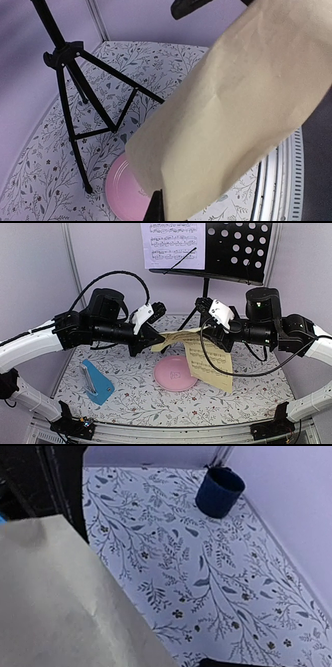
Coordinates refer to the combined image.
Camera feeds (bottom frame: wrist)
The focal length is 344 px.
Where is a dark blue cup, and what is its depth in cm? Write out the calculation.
Position in the image: (220, 491)
Edge pixels: (201, 483), (236, 501)
Size in the image = sqrt((236 - 201)^2 + (501 - 483)^2) = 39 px
Physical size ≈ 8.4 cm
Distance = focal length * physical size / size in the image = 344 * 8.4 / 39 = 74.1 cm
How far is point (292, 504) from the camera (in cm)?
77.8
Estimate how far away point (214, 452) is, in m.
0.935
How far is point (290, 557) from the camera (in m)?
0.798
